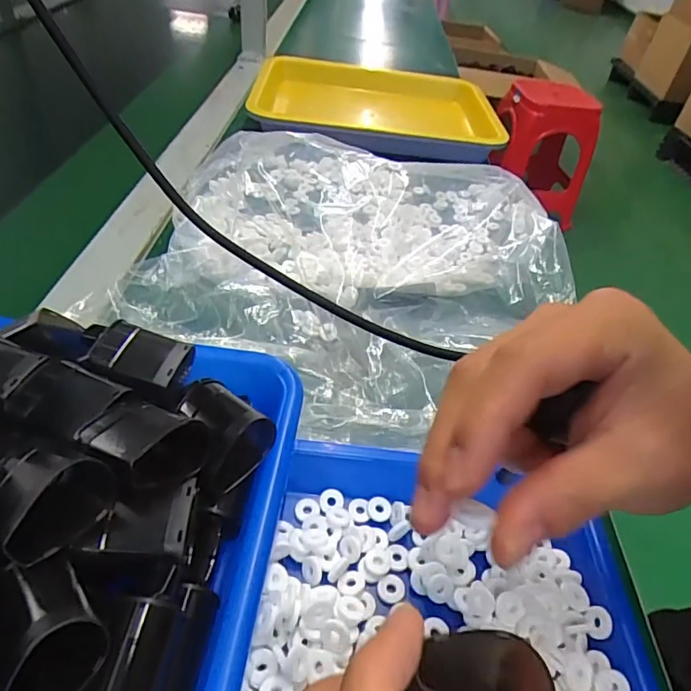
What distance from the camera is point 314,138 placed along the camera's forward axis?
512 millimetres

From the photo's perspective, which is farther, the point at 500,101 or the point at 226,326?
the point at 500,101

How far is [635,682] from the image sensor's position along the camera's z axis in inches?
8.59

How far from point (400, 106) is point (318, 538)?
29.35 inches

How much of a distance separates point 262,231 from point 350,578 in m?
0.304

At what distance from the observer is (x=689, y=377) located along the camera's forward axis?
0.163 m

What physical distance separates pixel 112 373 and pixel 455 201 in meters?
0.444

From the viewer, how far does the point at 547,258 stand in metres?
0.414

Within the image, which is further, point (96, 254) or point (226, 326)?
point (96, 254)

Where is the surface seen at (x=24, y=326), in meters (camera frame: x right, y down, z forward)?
(-0.156, -0.009, 0.250)

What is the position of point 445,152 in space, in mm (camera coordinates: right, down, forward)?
(128, -246, 655)

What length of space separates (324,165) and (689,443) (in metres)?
0.484

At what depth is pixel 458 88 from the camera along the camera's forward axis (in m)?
0.788

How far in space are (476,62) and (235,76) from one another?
2.175m

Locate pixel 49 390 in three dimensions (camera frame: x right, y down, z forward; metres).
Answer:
(-0.130, 0.020, 0.226)

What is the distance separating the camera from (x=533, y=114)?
2.001m

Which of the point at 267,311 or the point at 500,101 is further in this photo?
the point at 500,101

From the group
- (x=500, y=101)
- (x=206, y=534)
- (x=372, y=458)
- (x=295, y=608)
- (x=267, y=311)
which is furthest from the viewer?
(x=500, y=101)

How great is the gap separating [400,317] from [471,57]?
2.647 metres

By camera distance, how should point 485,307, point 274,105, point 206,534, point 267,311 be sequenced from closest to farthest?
1. point 206,534
2. point 267,311
3. point 485,307
4. point 274,105

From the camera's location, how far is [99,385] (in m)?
0.235

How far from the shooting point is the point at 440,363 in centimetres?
37.3

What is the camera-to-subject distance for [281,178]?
0.551 meters
